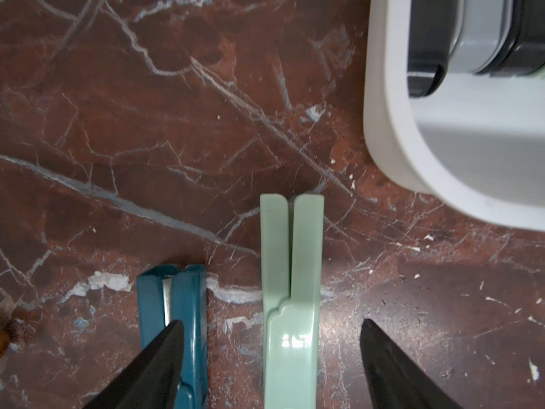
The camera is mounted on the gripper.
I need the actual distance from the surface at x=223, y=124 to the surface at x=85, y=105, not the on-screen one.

3.9 inches

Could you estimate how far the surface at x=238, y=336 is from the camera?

6.4 inches

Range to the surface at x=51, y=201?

6.5 inches

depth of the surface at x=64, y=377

6.6 inches

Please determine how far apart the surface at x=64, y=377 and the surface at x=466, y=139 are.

12.6 inches

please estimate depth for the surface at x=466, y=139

5.8 inches

